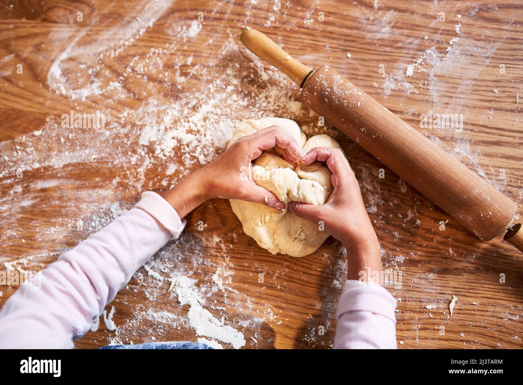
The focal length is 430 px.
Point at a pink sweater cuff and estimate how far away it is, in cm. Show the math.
Pixel: (366, 299)
Edges: (340, 296), (395, 304)
Apparent size = sqrt((395 - 340)**2 + (304 - 296)**2) = 56 px
Physical size ~ 6.2 cm
Distance from the camera = focal length * physical size / apparent size = 430 * 6.2 / 56 = 47.6 cm
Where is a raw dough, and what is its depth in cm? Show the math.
Pixel: (286, 191)
Edges: (282, 118), (287, 254)
Apparent size = sqrt((287 - 282)**2 + (254 - 118)**2) = 136 px
Physical size ~ 16.7 cm
Distance from the camera = focal length * physical size / apparent size = 430 * 16.7 / 136 = 52.8 cm
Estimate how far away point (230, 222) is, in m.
0.56
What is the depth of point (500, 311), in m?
0.52
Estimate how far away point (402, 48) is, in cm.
57.0
